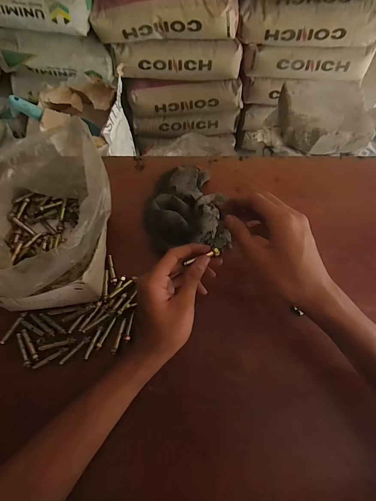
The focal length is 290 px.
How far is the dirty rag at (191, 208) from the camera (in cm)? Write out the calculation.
Endpoints: (186, 165), (186, 244)
Real size ≈ 11.8 cm
Apparent size = 244 - 165 = 79 px
Depth = focal length * real size / apparent size = 290 * 11.8 / 79 = 43.3 cm
